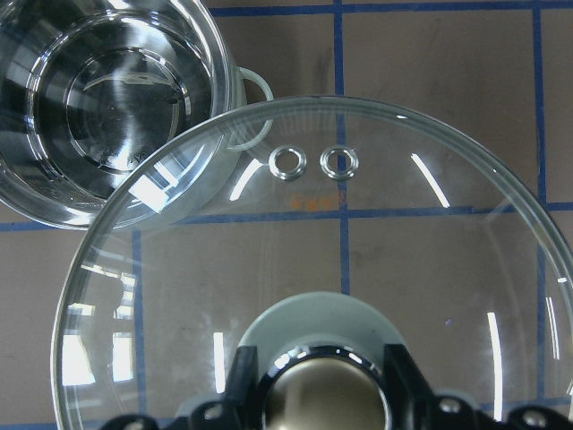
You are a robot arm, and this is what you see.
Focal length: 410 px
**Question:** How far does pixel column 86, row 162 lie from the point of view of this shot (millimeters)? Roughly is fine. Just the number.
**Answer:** 429

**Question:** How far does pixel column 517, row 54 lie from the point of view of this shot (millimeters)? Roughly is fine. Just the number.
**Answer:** 479

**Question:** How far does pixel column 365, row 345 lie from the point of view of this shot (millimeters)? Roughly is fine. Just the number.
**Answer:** 144

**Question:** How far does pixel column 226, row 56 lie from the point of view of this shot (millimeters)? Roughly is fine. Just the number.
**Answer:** 341

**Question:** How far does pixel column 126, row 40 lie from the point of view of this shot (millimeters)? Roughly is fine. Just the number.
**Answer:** 413

